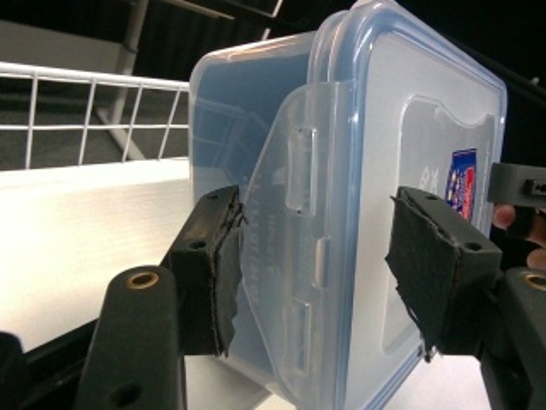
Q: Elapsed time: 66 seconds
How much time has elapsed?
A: 66 seconds have elapsed.
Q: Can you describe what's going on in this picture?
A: A clear, bluish plastic container with a clip-on lid is tilted on its side between two black gripper fingers. To the left there is a white surface with a white wire grid behind it, and the background is dark. Part of a person's hand shows at the right edge.
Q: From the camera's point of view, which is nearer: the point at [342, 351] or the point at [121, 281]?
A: Pretty sure it's the point at [121, 281].
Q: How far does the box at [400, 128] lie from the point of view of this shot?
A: That's 12.5 centimeters.
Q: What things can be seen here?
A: A clear plastic container with a lid, two black gripper fingers, a white wire grid, a white surface and part of a hand.
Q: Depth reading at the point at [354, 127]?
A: Approximately 9.2 centimeters.
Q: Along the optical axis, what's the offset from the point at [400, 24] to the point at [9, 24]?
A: The point at [9, 24] is farther by 122.4 centimeters.
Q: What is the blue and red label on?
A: The blue and red label is on the lid of the plastic container.
